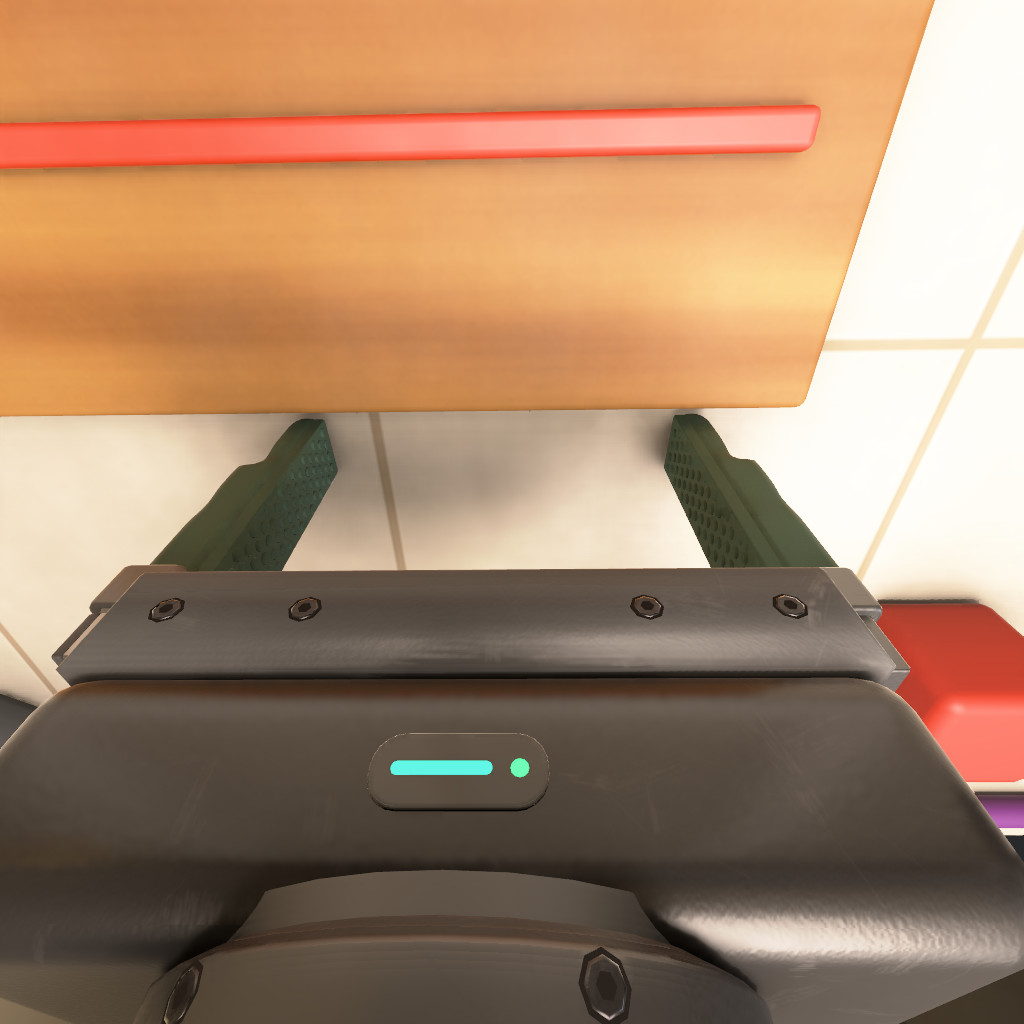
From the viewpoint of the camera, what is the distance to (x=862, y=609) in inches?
3.39

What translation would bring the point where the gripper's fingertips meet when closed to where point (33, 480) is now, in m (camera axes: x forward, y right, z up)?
(0.010, -0.164, -0.012)

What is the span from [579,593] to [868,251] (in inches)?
5.16

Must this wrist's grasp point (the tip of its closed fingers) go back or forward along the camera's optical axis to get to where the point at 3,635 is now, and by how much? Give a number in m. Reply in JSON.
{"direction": "forward", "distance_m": 0.054}

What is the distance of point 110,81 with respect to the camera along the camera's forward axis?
0.343 ft

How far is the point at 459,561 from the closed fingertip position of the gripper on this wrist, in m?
0.05

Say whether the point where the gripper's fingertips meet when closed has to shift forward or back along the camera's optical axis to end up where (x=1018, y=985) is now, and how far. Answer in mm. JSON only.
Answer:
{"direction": "forward", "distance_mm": 2442}

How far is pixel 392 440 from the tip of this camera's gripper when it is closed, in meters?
0.04

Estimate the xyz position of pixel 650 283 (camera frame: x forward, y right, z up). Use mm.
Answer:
(125, 35, 58)

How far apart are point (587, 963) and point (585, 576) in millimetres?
48

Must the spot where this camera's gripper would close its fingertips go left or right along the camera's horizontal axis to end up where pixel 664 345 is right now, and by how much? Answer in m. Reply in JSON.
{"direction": "right", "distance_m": 0.046}

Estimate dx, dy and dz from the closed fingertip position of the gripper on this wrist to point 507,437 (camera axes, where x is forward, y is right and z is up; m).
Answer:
(-0.001, 0.003, 0.002)

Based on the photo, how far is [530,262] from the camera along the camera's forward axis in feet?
0.40

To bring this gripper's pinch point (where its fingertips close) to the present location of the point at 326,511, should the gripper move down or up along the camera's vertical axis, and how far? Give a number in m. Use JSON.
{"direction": "down", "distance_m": 0.022}

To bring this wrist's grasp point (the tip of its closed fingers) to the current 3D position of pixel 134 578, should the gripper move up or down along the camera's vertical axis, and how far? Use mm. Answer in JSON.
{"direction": "down", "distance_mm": 35}

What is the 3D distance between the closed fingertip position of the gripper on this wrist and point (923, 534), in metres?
0.16

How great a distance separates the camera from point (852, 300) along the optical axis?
5.42 inches

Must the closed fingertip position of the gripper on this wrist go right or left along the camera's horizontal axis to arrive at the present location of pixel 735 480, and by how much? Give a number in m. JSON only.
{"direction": "right", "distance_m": 0.060}

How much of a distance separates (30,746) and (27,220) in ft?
0.43

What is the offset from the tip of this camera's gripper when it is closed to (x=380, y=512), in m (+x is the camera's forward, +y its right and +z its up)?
(0.016, -0.044, -0.023)
